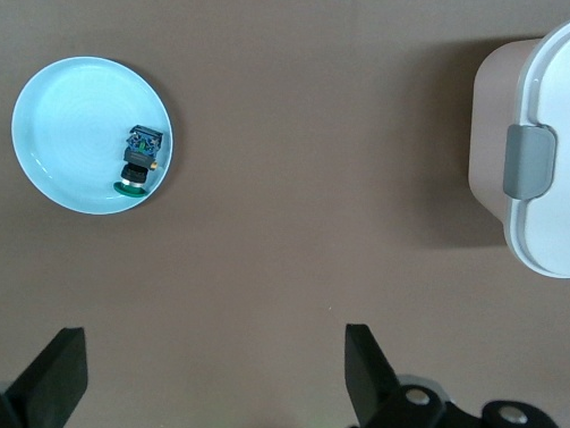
Give the two-axis move, ignoring depth, that centers the gripper on the blue plate at (61, 128). Answer in inches. A rough figure will do. Say it as you would aloud.
left eight inches, up three inches
Does the TCP fall short of the blue plate at (61, 128) after 8 inches along its heading?
yes
